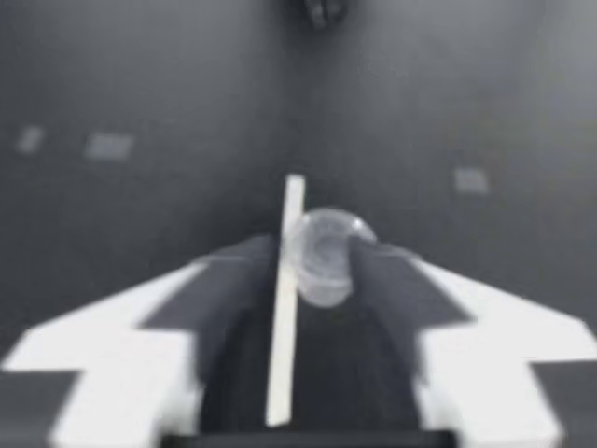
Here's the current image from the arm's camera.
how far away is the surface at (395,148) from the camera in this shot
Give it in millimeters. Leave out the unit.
369

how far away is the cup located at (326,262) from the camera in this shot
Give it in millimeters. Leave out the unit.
277

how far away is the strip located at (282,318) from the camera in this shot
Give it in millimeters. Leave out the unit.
290

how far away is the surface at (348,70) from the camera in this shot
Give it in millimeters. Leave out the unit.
412

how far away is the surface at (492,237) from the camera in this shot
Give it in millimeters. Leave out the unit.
333

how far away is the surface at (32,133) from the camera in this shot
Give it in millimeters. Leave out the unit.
351

